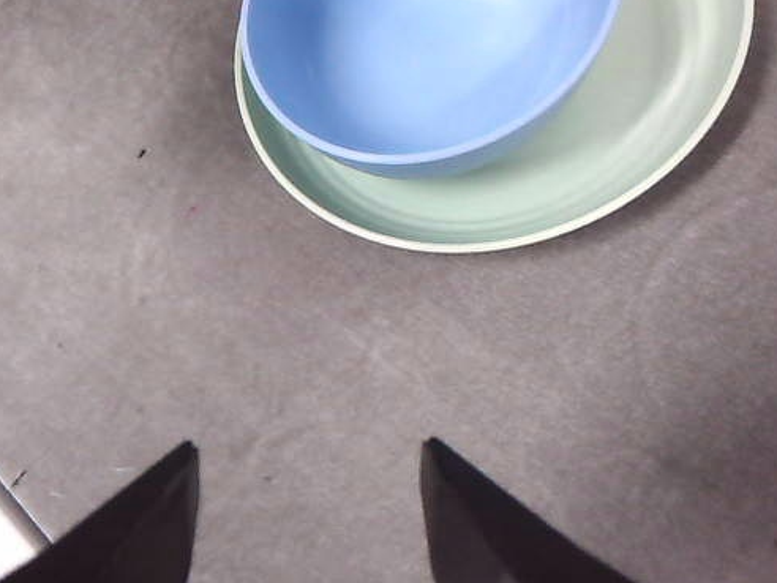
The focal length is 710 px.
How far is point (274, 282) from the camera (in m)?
0.305
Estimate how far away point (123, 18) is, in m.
0.370
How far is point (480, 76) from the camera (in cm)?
29.5
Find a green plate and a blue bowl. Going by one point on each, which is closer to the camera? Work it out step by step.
Green plate: at (664, 75), depth ≈ 27.8 cm
Blue bowl: at (411, 43), depth ≈ 30.9 cm
Compare the depths: 27.8 < 30.9
Closer: green plate
